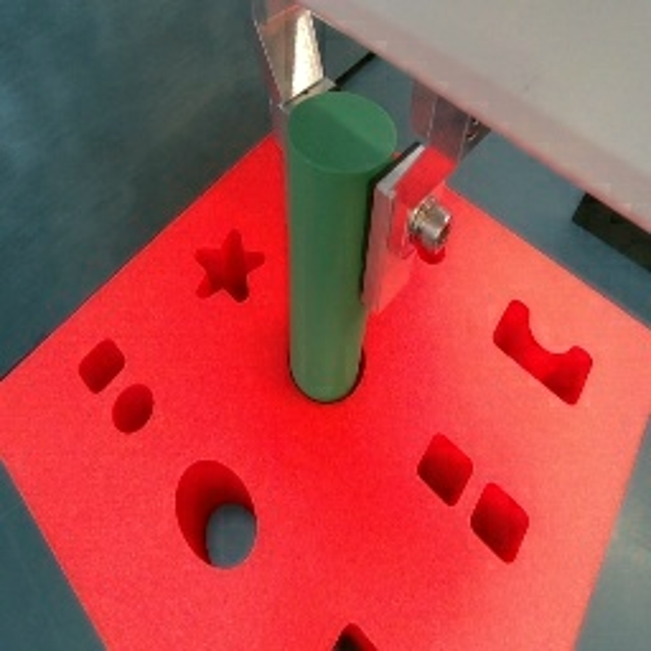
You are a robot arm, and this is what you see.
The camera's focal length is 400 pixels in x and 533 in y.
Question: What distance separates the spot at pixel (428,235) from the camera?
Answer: Around 4.3 inches.

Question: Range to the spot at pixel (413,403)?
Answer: Around 6.9 inches.

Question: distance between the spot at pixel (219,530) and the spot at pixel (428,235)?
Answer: Around 5.9 inches.

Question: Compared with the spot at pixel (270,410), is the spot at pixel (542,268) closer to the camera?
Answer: No.

